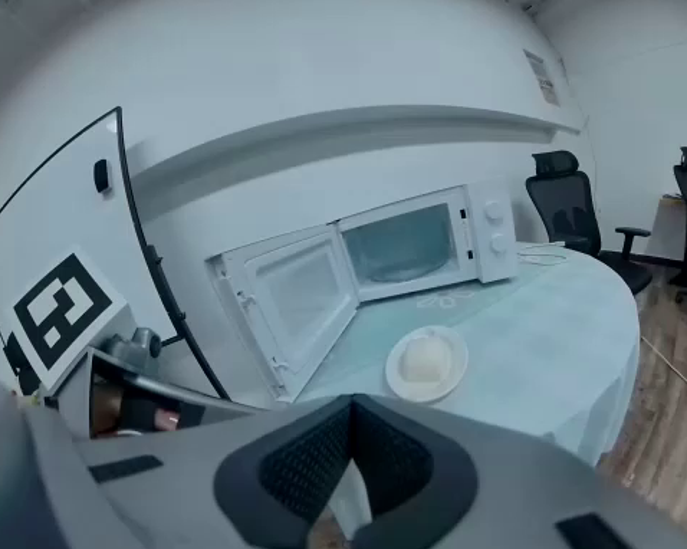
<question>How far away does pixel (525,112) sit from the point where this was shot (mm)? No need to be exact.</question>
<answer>1086</answer>
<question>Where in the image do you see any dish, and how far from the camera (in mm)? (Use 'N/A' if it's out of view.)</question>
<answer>(427,364), 276 mm</answer>
